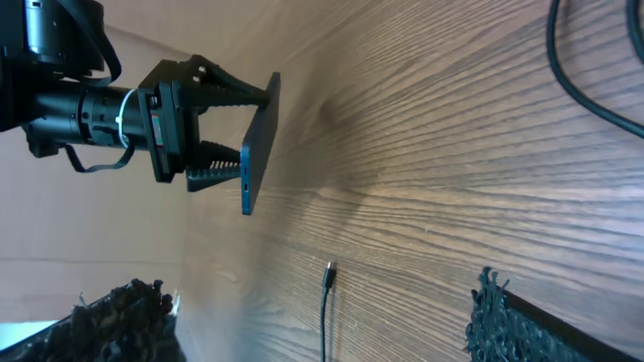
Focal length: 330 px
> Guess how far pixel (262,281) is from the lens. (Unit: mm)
487 mm
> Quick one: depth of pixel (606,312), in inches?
6.5 in
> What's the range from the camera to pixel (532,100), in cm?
20.8 cm
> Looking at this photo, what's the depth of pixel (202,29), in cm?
83.7 cm
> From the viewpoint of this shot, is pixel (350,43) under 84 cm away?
yep
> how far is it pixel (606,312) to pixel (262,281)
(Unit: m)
0.405 m
